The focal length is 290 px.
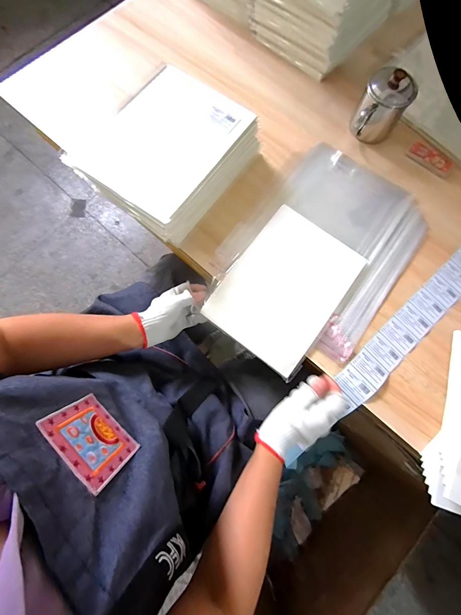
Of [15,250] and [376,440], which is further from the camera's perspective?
[15,250]

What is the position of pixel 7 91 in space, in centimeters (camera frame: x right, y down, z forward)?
(-47.9, -46.4, 62.1)

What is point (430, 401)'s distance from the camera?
48.4 cm

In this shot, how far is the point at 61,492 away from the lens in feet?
0.73

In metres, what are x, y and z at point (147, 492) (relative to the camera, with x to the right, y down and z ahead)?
(-0.077, 0.170, 0.267)

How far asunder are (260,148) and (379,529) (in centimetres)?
106.7

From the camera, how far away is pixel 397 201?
0.57 meters

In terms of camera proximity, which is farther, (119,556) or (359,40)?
(359,40)

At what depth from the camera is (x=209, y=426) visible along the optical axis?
0.48 m

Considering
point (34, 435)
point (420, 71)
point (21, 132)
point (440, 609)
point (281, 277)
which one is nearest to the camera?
point (34, 435)

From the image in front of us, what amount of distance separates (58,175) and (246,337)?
5.125ft

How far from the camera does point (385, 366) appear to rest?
492 millimetres

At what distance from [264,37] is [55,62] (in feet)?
1.54

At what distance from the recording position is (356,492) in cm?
103.7

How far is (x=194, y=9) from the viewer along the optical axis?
665 mm

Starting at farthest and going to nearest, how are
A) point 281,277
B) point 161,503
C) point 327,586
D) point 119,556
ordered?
point 327,586 > point 281,277 > point 161,503 > point 119,556

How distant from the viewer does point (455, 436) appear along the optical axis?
400mm

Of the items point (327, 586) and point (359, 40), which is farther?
point (327, 586)

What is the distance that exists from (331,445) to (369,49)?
1238 mm

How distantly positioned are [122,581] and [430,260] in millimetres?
630

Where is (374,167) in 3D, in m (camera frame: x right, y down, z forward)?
(0.299, -0.290, 0.600)

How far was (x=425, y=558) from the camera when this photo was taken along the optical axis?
141.9cm

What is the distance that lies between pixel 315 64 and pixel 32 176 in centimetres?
150.9
